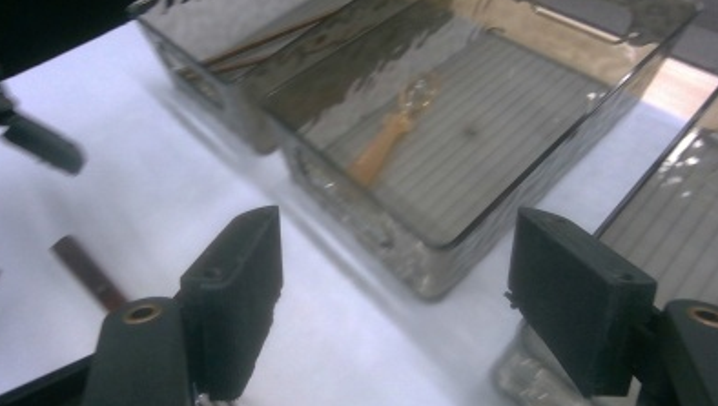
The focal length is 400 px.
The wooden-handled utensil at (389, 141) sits 305 mm from the camera.
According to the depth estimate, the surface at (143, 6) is 329 mm from the camera.
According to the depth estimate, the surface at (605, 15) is 307 mm from the camera.
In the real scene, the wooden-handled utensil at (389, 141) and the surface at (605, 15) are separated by 196 mm, point to point.
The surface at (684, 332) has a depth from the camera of 61 mm.
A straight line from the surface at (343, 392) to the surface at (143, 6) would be 338 mm long.
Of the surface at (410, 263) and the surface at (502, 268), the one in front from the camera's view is the surface at (410, 263).
